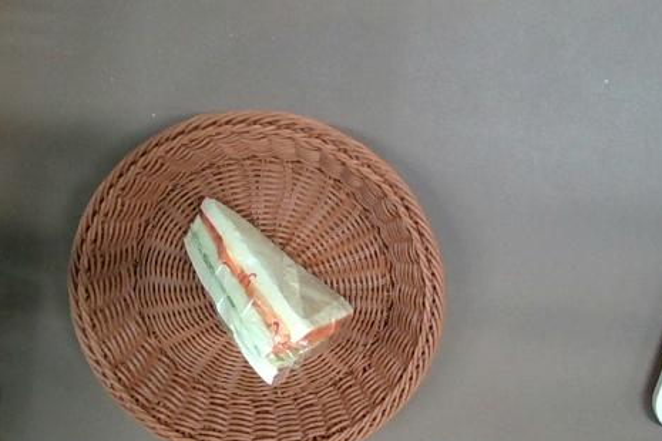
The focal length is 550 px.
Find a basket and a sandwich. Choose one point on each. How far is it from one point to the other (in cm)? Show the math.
Basket: pixel (128, 342), depth ≈ 46.1 cm
Sandwich: pixel (258, 292), depth ≈ 37.9 cm
Difference in the image plane ≈ 13.2 cm
Depth difference = 46.1 - 37.9 = 8.2 cm
Straight-line distance = √(difference in the image plane² + depth difference²) = √(13.2² + 8.2²) = 15.5 cm
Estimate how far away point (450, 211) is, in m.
0.470
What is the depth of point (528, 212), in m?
0.472
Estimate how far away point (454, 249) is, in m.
0.478
